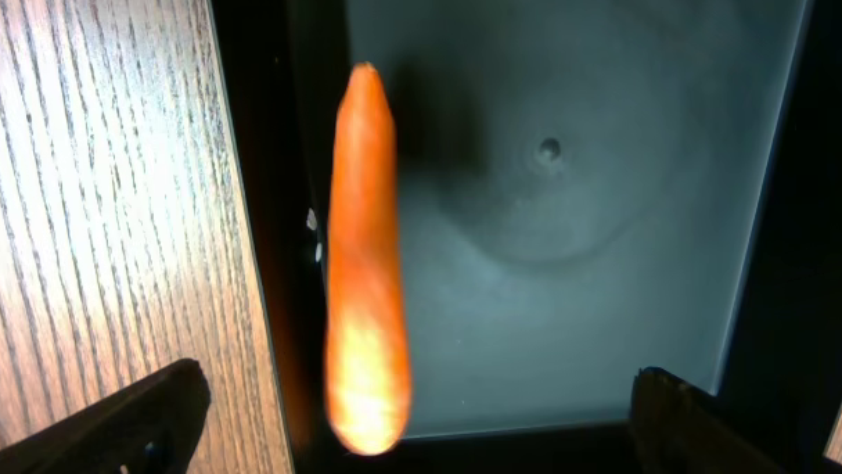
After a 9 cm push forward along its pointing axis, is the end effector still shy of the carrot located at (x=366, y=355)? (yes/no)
No
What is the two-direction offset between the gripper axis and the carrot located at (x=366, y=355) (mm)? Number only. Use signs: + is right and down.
[-17, 28]
